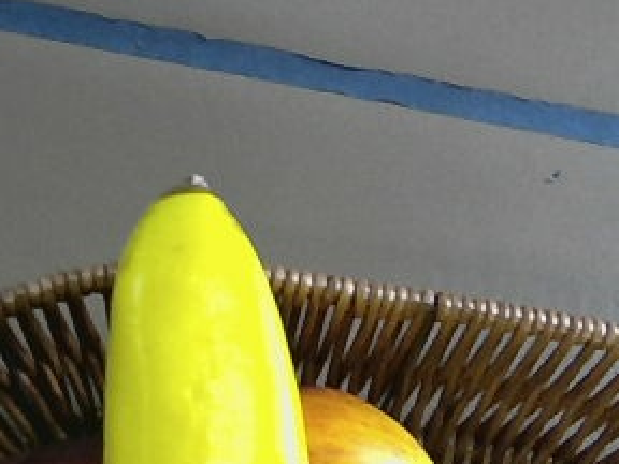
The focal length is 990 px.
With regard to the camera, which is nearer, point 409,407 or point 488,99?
point 409,407

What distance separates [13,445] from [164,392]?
86 mm

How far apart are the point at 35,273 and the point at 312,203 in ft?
0.268

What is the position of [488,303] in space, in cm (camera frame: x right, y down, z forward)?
(4.3, 1.8, 24.7)

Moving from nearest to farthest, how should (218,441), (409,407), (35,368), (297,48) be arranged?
(218,441)
(35,368)
(409,407)
(297,48)

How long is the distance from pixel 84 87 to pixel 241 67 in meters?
0.046

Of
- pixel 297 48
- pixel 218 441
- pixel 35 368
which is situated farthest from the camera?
pixel 297 48

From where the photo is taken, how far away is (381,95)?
299 millimetres

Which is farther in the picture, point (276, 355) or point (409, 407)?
point (409, 407)

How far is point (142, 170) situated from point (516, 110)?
0.113 m

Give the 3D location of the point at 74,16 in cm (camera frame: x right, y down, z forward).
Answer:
(-6.7, -6.2, 28.4)

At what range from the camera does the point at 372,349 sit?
25.2cm

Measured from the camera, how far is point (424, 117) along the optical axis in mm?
301

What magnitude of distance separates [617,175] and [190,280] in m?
0.165

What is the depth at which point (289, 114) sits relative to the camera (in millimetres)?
293

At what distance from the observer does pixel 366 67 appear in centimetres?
30.0

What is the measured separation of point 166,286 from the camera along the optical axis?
0.639ft

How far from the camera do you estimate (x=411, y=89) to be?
0.302 m

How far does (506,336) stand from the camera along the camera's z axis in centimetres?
25.4

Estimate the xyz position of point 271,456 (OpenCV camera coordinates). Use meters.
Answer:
(-0.007, 0.041, 0.181)

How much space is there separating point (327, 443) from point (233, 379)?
0.157ft

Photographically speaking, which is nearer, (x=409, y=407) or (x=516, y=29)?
(x=409, y=407)

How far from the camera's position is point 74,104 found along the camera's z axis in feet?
0.920
